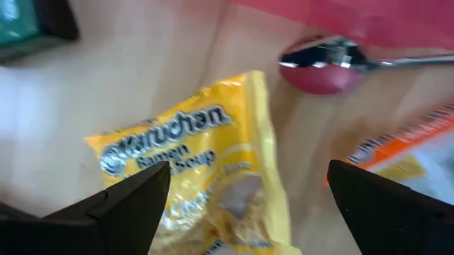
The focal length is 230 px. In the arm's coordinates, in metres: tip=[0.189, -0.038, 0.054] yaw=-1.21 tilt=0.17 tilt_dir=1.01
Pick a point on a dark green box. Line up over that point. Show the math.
Dark green box: at (38, 27)
Going straight down, the gripper lands at: (251, 148)
Error right in the picture ≈ -0.139 m
Error up in the picture ≈ 0.077 m
Picture right, in the arm's axes = (cos(yaw), sin(yaw)) = (cos(-1.21), sin(-1.21)) = (0.353, -0.936)
Picture up, in the arm's axes = (-sin(yaw), cos(yaw)) = (0.936, 0.353)
Move = error right * picture right + error up * picture up = -0.139 * (0.353, -0.936) + 0.077 * (0.936, 0.353) = (0.023, 0.157) m
Target = tip + move = (0.189, -0.038) + (0.023, 0.157) = (0.212, 0.119) m
Distance to move = sqrt(0.023^2 + 0.157^2) = 0.159 m
Already lined up (within 0.02 m)? 0.159 >= 0.02, so no
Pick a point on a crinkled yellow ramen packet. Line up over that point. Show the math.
Crinkled yellow ramen packet: at (215, 159)
Going straight down, the gripper lands at: (251, 148)
Error right in the picture ≈ -0.022 m
Error up in the picture ≈ -0.008 m
Picture right, in the arm's axes = (cos(yaw), sin(yaw)) = (cos(-1.21), sin(-1.21)) = (0.353, -0.936)
Picture up, in the arm's axes = (-sin(yaw), cos(yaw)) = (0.936, 0.353)
Move = error right * picture right + error up * picture up = -0.022 * (0.353, -0.936) + (-0.008) * (0.936, 0.353) = (-0.015, 0.018) m
Target = tip + move = (0.189, -0.038) + (-0.015, 0.018) = (0.174, -0.020) m
Distance to move = sqrt((-0.015)^2 + 0.018^2) = 0.023 m
Already lined up (within 0.02 m)? 0.023 >= 0.02, so no
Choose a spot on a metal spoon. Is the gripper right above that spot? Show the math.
Metal spoon: at (325, 64)
Going straight down, the gripper lands at: (251, 148)
Error right in the picture ≈ 0.044 m
Error up in the picture ≈ 0.051 m
Picture right, in the arm's axes = (cos(yaw), sin(yaw)) = (cos(-1.21), sin(-1.21)) = (0.353, -0.936)
Picture up, in the arm's axes = (-sin(yaw), cos(yaw)) = (0.936, 0.353)
Move = error right * picture right + error up * picture up = 0.044 * (0.353, -0.936) + 0.051 * (0.936, 0.353) = (0.063, -0.023) m
Target = tip + move = (0.189, -0.038) + (0.063, -0.023) = (0.252, -0.061) m
Distance to move = sqrt(0.063^2 + (-0.023)^2) = 0.067 m
Lined up (within 0.02 m)? 0.067 >= 0.02, so no
